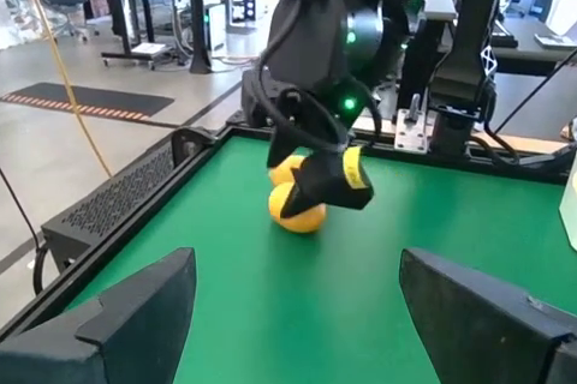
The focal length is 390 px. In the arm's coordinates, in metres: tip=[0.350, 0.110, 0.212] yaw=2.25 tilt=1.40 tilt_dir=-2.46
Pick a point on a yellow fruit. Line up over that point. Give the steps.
Yellow fruit: at (310, 223)
Spot straight below the gripper: below the image
Error right in the image ≈ 0.044 m
Error up in the image ≈ 0.298 m
Image right, in the arm's axes = (cos(yaw), sin(yaw)) = (cos(2.25), sin(2.25)) = (-0.628, 0.778)
Image up, in the arm's axes = (-sin(yaw), cos(yaw)) = (-0.778, -0.628)
Move = error right × image right + error up × image up = 0.044 × (-0.628, 0.778) + 0.298 × (-0.778, -0.628) = (-0.259, -0.153) m
Goal = tip + move = (0.350, 0.110) + (-0.259, -0.153) = (0.091, -0.043) m
Length of the move = √((-0.259)² + (-0.153)²) = 0.301 m
Lined up to begin with (within 0.02 m)? 0.301 ≥ 0.02, so no
